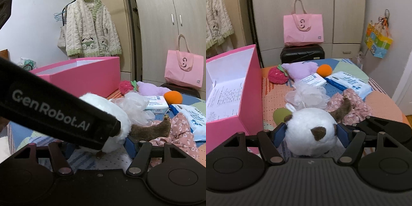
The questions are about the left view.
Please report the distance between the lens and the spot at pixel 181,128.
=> Maybe 133 millimetres.
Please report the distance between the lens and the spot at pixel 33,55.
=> Maybe 1139 millimetres.
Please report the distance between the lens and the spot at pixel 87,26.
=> Maybe 862 millimetres.
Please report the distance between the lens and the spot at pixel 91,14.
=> Maybe 861 millimetres.
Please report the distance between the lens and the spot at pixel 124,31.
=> Maybe 1051 millimetres.
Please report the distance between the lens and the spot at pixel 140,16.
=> Maybe 803 millimetres.
